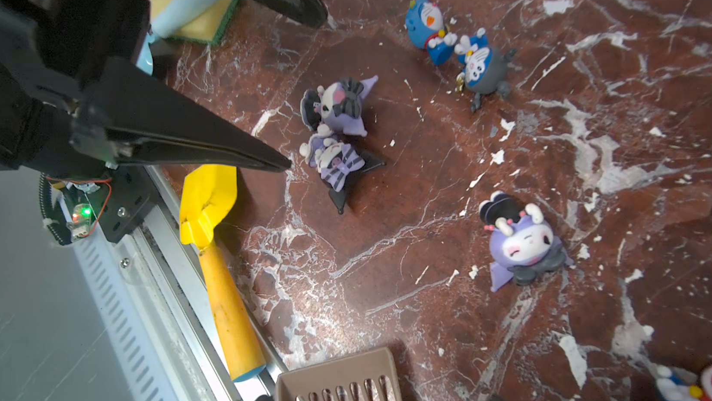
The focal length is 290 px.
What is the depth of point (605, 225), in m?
0.185
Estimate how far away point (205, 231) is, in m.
0.249
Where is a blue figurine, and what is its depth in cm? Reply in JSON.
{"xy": [430, 36], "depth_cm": 23.3}
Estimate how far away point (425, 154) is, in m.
0.233
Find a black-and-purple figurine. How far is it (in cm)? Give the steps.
Location: (528, 251)
Edge pixels: (513, 198), (532, 281)
Size in the image = √((532 - 513)² + (281 - 198)²) = 85 px
True size ≈ 4.9 cm
Distance = focal length · true size / size in the image = 290 · 4.9 / 85 = 16.7 cm
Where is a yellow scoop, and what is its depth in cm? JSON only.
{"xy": [208, 199], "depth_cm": 25.4}
